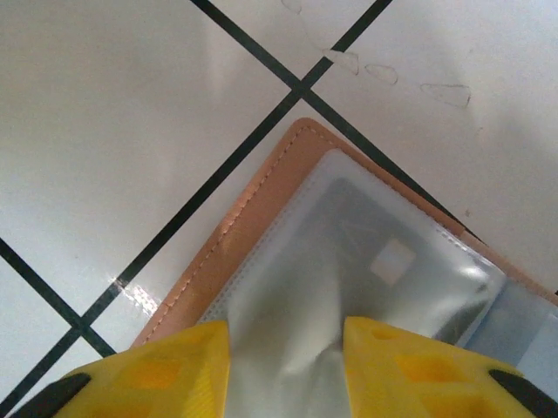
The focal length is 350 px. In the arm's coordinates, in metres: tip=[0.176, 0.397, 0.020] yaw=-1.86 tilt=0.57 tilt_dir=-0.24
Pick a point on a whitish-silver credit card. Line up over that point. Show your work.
Whitish-silver credit card: at (392, 261)
Spot straight below the gripper: (286, 337)
Error right in the image ≈ 0.030 m
Error up in the image ≈ 0.021 m
Image right, in the arm's axes = (cos(yaw), sin(yaw)) = (cos(-1.86), sin(-1.86)) = (-0.285, -0.958)
Image up, in the arm's axes = (-sin(yaw), cos(yaw)) = (0.958, -0.285)
Move = error right × image right + error up × image up = 0.030 × (-0.285, -0.958) + 0.021 × (0.958, -0.285) = (0.012, -0.035) m
New position = tip + move = (0.176, 0.397) + (0.012, -0.035) = (0.188, 0.362) m
Length of the move = √(0.012² + (-0.035)²) = 0.037 m
Lined up to begin with (within 0.02 m)? 0.037 ≥ 0.02, so no
